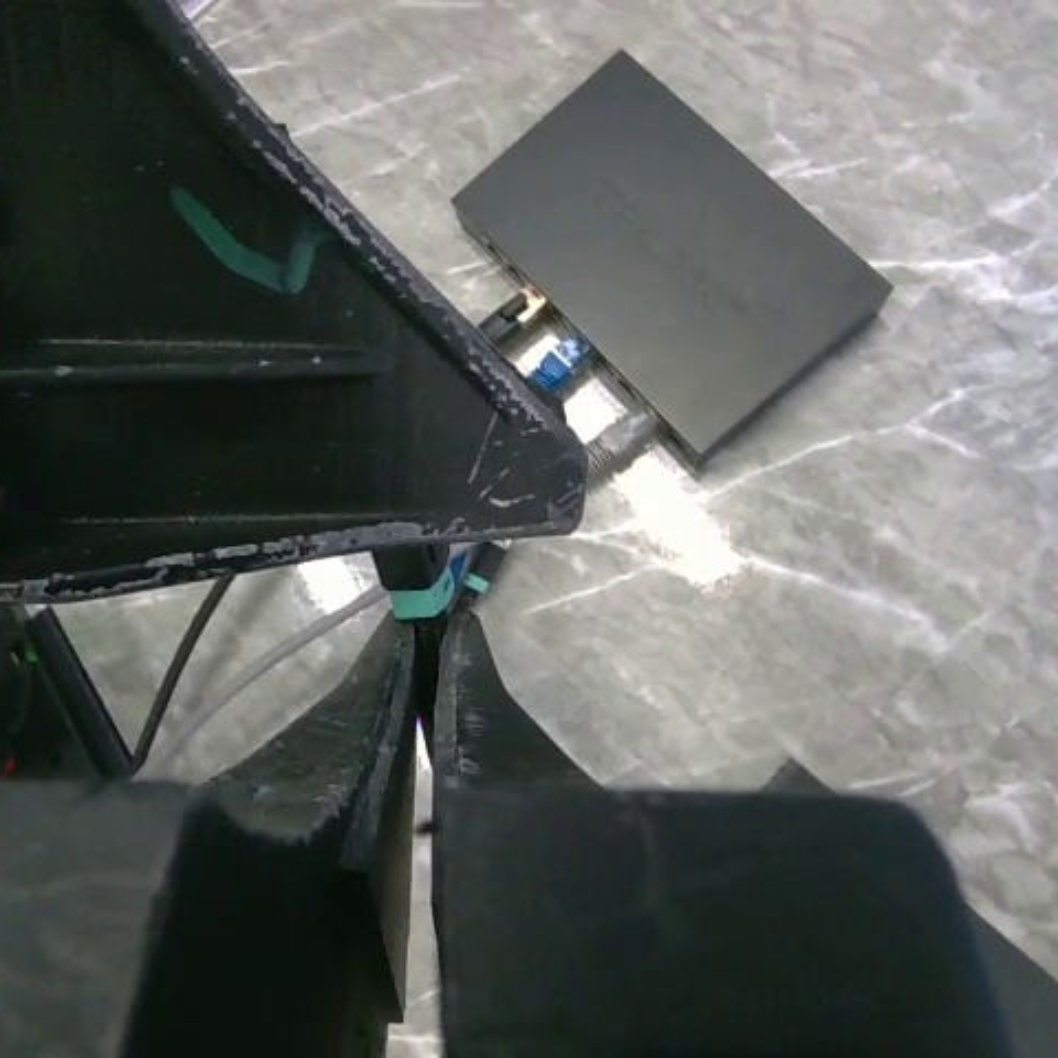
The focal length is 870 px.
<question>Which horizontal direction in the image must a gripper holding the teal-collared black connector go to deliver it to the switch, right or left?</question>
<answer>Right</answer>
<question>To crop this photo so the switch stays in but the teal-collared black connector is cut off, which side should I trim from, right or left?</question>
<answer>Left</answer>
<question>In a coordinate system for this image where y increases upward, would the teal-collared black connector get a higher y value than the switch?</question>
<answer>No</answer>
<question>In pixel coordinates where y counts downward from the top row, which of the switch or the teal-collared black connector has the larger y value?</question>
<answer>The teal-collared black connector</answer>
<question>Would it be a mistake to say the teal-collared black connector is farther from the camera than the switch?</question>
<answer>Yes</answer>
